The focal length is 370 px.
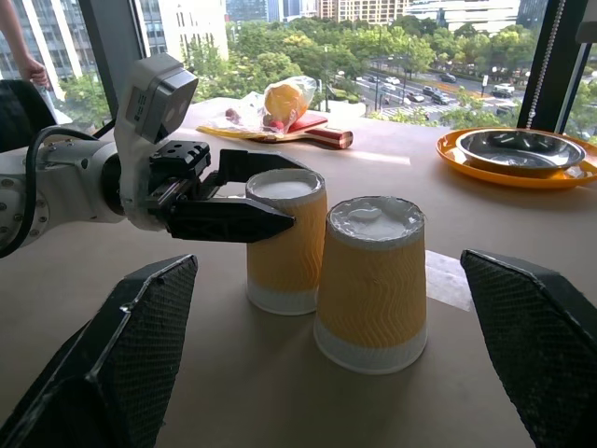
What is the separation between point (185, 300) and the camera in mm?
92

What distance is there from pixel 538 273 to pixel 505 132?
52.7 centimetres

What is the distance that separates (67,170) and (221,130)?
0.427m

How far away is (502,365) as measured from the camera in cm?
8.1

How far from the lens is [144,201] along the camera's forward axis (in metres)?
0.233

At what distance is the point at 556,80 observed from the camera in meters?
0.611

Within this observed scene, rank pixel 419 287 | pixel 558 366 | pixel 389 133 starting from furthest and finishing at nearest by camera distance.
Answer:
pixel 389 133
pixel 419 287
pixel 558 366

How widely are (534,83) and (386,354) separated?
2.134 feet

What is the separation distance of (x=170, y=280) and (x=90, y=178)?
0.670 ft

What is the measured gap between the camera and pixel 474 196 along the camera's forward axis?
15.97 inches

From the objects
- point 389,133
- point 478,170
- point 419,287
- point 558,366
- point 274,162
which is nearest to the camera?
point 558,366

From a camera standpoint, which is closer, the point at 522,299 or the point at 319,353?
the point at 522,299

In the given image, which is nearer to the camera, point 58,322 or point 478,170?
point 58,322

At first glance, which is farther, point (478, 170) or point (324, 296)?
point (478, 170)

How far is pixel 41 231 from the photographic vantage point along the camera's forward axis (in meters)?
0.253

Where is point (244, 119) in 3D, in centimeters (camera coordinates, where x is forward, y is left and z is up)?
(64.2, 8.5, 18.3)

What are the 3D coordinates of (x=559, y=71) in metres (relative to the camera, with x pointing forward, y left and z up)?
(0.605, -0.441, 0.253)

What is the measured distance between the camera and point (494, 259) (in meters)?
0.087

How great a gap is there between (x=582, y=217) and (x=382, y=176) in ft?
0.680

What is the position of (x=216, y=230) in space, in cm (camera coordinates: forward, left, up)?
(23.1, 4.8, -0.4)

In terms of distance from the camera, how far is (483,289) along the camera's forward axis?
9.0cm

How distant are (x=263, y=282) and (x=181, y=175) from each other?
9.1 centimetres

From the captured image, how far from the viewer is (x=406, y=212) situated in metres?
0.206
